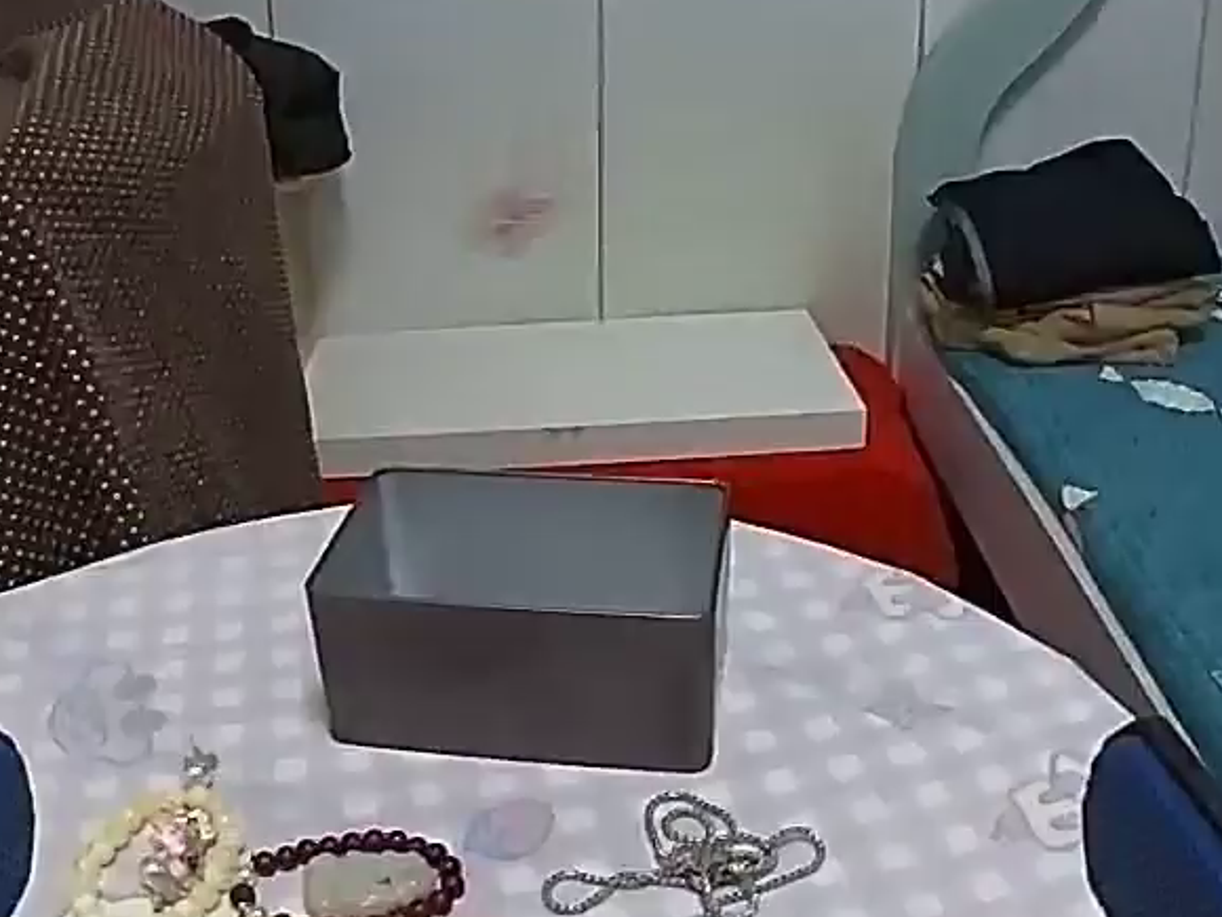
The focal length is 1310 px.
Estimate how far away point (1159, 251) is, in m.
1.354
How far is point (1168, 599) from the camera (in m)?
0.970
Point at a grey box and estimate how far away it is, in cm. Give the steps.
Location: (481, 614)
Opposite edges: (311, 607), (721, 629)
Size in pixels = √((721 − 311)² + (629 − 607)²) = 411 px
Actual size ≈ 14.2 cm
Depth = focal length × actual size ÷ size in pixels = 1310 × 14.2 ÷ 411 = 45.3 cm
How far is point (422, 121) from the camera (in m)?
1.566
